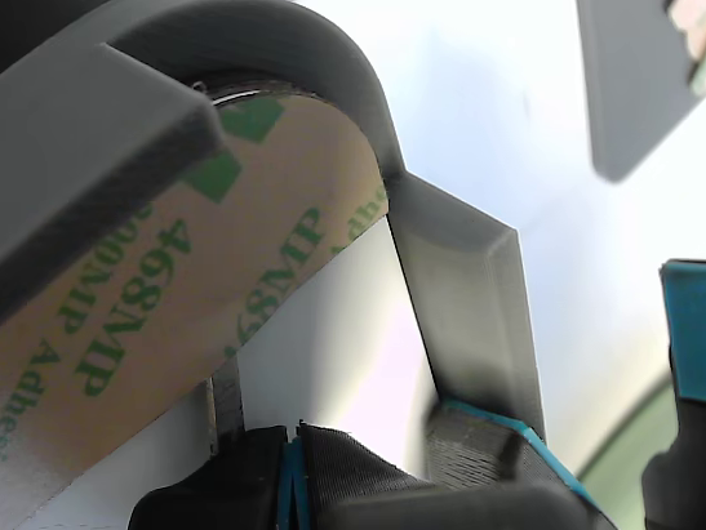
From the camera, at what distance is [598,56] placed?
31.6 cm

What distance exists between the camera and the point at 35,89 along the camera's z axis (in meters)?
0.09

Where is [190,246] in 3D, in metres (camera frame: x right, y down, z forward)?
(-0.019, -0.002, 0.102)

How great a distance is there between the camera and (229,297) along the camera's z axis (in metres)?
0.11

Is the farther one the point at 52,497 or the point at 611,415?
the point at 611,415

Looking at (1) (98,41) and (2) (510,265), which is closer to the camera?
(1) (98,41)

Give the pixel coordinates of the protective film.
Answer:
(151, 302)

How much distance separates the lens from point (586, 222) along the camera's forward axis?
14.49 inches

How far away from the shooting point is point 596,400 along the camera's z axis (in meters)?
0.47

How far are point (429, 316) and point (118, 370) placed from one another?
0.05 metres

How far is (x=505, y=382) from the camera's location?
5.53 inches

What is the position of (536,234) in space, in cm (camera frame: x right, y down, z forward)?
(7.2, -1.2, 34.5)

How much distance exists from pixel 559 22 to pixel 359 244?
0.20m

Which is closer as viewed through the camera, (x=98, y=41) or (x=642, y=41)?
(x=98, y=41)

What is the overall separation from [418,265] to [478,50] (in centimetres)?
16.0

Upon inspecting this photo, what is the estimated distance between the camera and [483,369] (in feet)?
0.46

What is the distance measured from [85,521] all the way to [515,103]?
227mm

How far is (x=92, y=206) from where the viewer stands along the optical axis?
0.240 feet
